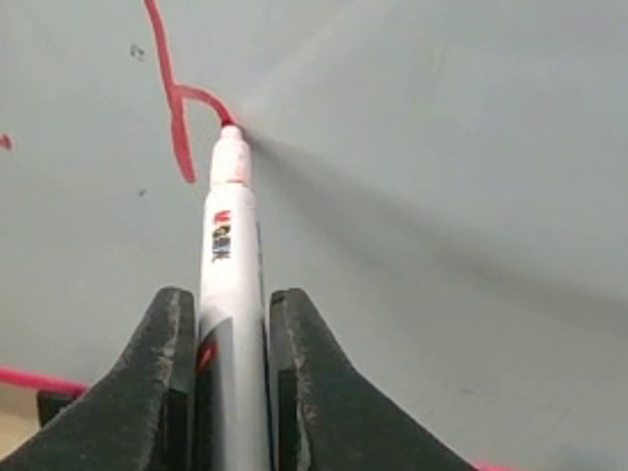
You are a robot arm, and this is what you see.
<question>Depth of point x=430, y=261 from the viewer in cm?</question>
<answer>~21.4 cm</answer>
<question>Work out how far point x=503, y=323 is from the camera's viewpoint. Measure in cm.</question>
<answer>~21.9 cm</answer>
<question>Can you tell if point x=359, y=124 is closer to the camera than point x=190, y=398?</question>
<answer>no</answer>
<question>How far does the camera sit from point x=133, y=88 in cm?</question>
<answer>~21.2 cm</answer>
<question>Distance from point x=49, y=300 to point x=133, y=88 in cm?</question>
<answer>~9.1 cm</answer>
